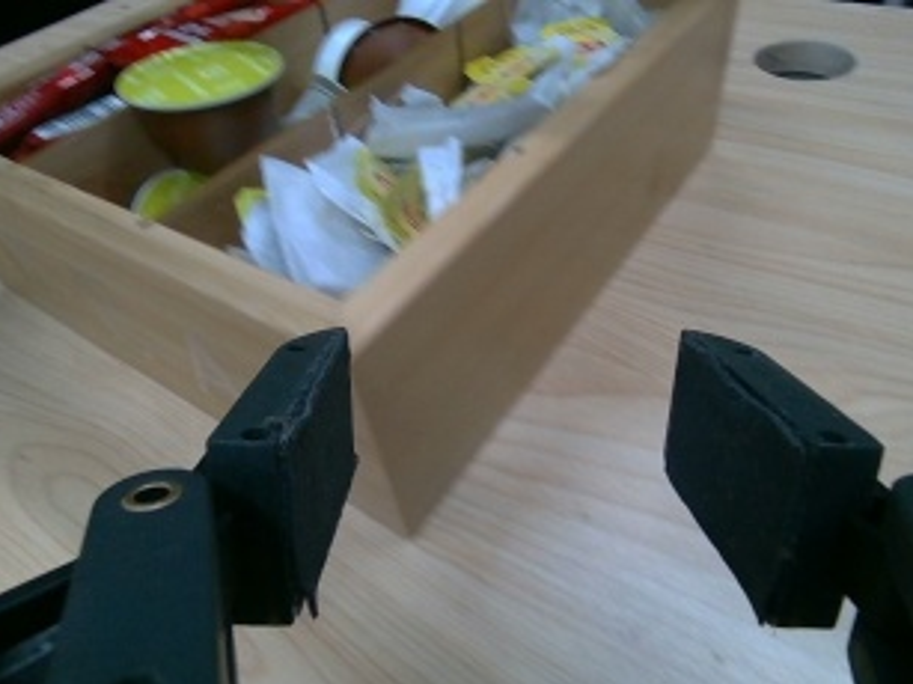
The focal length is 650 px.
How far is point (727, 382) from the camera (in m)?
0.082
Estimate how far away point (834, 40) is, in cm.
35.4
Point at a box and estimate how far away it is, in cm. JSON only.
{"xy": [459, 319], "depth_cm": 15.6}
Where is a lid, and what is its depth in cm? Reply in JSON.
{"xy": [200, 75], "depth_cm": 20.4}
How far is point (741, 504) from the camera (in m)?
0.081
